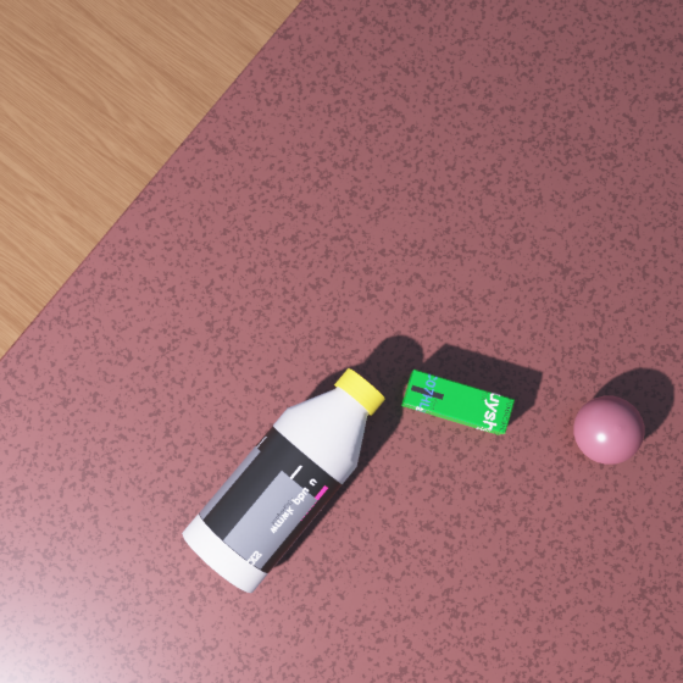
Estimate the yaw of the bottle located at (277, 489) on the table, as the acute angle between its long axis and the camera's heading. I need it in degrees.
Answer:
40
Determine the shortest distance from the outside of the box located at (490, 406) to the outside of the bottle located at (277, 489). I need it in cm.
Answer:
1.2
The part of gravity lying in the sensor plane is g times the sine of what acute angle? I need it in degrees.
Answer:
7
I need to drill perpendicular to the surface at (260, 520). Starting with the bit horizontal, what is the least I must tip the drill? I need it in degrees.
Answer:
81
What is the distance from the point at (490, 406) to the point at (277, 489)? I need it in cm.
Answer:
14.2
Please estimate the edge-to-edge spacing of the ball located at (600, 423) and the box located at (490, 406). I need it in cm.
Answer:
4.1
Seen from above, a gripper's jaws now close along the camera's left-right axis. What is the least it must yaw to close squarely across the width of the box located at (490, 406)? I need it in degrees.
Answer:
73
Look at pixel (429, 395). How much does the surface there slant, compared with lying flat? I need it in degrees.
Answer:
0
